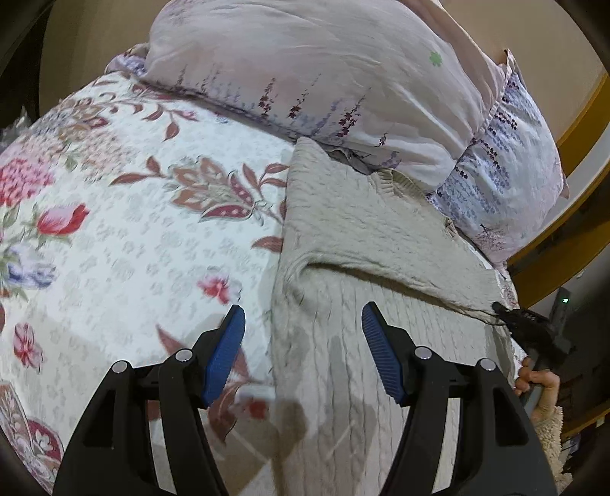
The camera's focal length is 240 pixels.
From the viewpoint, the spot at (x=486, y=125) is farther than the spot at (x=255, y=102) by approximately 6.2 centimeters.
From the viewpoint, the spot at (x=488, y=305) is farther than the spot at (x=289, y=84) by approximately 9.3 centimeters.
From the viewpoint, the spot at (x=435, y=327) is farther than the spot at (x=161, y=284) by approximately 9.5 centimeters.
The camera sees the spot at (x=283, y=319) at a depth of 13.8 centimeters.
